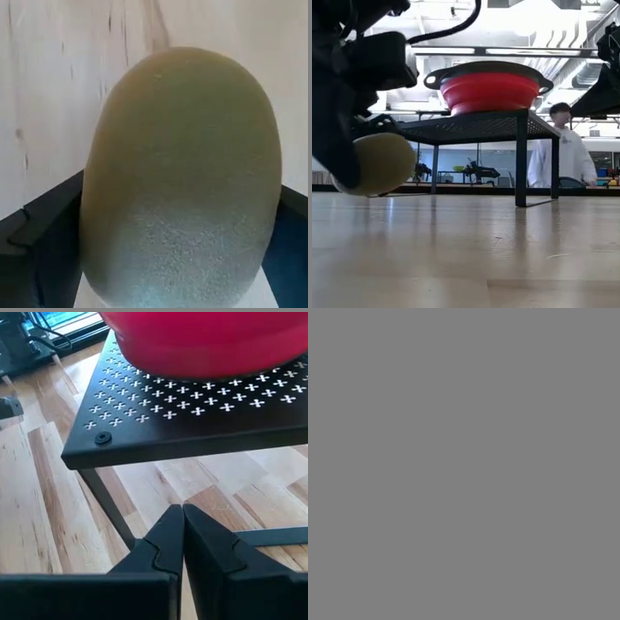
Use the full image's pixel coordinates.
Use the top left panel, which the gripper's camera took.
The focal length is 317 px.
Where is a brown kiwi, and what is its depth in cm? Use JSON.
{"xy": [179, 176], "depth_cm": 7.0}
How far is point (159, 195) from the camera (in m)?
0.070
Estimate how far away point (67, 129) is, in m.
0.131
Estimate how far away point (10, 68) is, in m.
0.131
